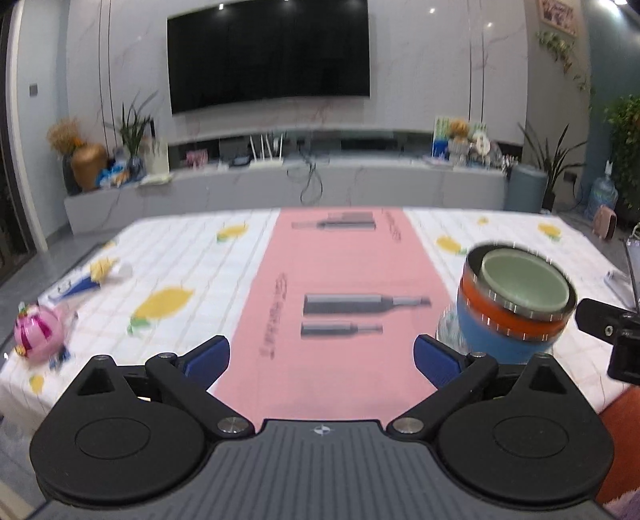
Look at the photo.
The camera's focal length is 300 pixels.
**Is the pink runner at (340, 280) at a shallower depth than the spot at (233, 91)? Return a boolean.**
True

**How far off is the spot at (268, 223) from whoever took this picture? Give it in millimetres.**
Along the camera's viewing axis, the spot at (268, 223) is 641 millimetres out.

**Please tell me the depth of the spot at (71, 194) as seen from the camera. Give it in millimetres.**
The distance from the camera to the spot at (71, 194) is 1620 millimetres.

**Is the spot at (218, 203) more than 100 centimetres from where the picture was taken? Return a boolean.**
True

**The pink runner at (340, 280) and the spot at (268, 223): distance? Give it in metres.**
The distance of the pink runner at (340, 280) from the spot at (268, 223) is about 0.268 metres.

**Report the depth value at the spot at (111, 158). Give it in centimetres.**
The spot at (111, 158) sits 168.3 centimetres from the camera.

